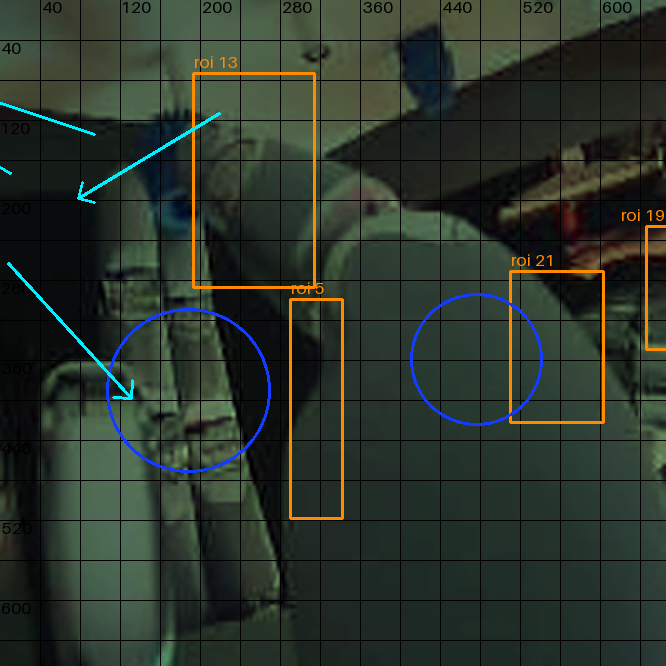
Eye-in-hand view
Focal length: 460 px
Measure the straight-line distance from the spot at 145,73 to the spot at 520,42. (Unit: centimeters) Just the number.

17.1

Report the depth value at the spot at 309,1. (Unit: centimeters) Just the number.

12.1

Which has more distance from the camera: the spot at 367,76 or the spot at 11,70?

spot at 367,76

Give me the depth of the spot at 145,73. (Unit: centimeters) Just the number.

13.0

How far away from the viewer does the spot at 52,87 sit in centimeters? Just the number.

11.3

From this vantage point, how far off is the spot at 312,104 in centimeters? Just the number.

20.2

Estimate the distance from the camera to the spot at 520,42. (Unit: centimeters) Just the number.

19.8

